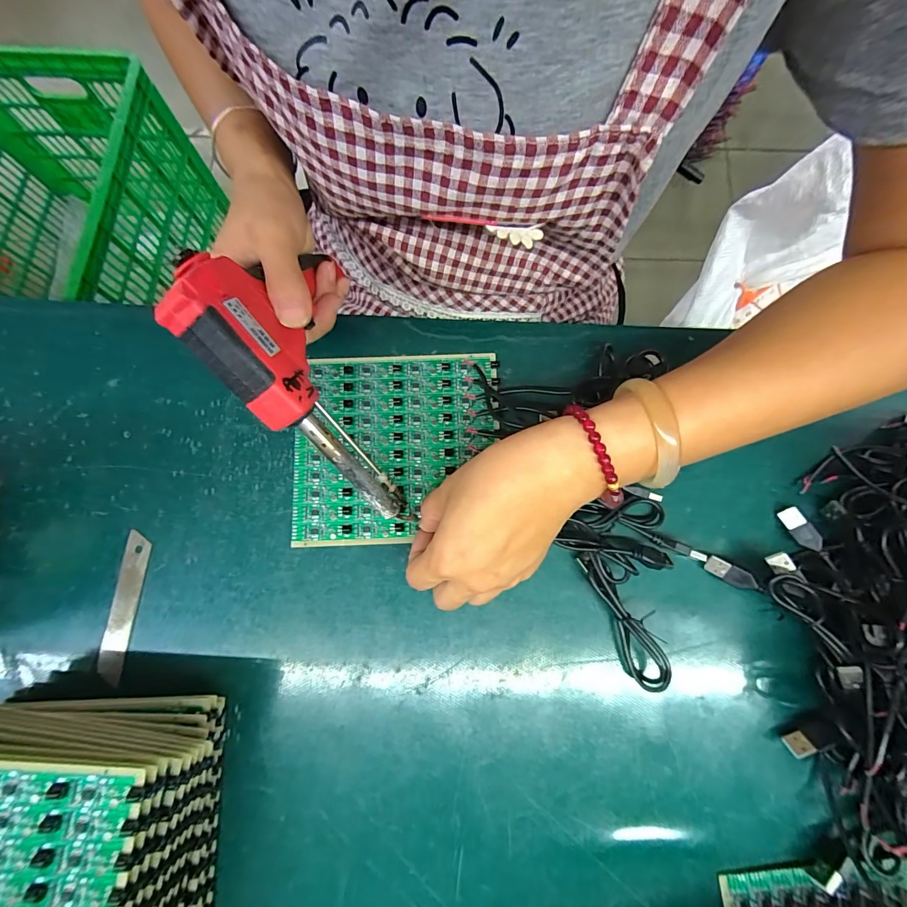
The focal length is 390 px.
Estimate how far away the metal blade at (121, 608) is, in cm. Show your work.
Endpoints: (142, 535), (105, 681)
True size ≈ 10.6 cm
Size in pixels = sqrt((142 - 105)^2 + (681 - 535)^2) = 151 px
Distance from the camera = focal length * true size / size in pixels = 390 * 10.6 / 151 = 27.4 cm
